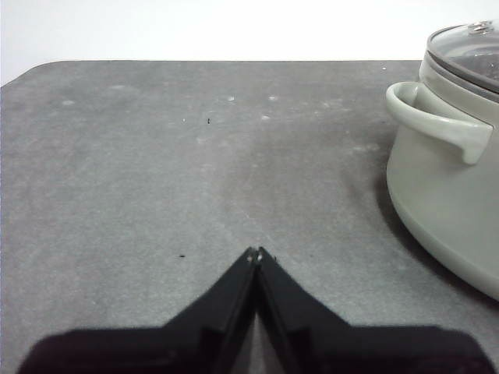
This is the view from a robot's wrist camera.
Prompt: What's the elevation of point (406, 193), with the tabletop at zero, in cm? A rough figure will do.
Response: 5 cm.

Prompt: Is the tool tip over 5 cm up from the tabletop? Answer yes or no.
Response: Yes.

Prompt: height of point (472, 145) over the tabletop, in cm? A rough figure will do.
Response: 11 cm.

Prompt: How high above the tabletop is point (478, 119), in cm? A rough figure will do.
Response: 12 cm.

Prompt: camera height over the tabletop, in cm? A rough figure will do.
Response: 20 cm.

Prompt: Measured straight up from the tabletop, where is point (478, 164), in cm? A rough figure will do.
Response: 10 cm.

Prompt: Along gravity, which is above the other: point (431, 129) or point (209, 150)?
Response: Point (431, 129).

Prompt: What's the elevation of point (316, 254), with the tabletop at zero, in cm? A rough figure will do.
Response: 0 cm.

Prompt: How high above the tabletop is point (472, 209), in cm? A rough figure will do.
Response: 7 cm.

